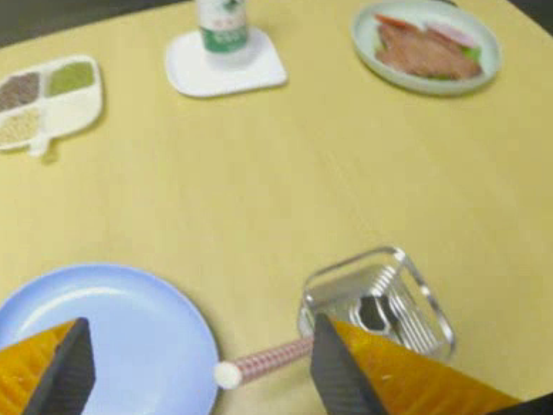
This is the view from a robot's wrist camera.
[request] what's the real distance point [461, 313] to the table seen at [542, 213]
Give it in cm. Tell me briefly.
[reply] The straight-line distance between point [461, 313] and the table seen at [542, 213] is 14.9 cm.
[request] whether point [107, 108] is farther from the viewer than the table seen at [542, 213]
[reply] Yes.
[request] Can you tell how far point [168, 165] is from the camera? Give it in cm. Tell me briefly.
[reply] Along the camera's viewing axis, point [168, 165] is 47.0 cm out.
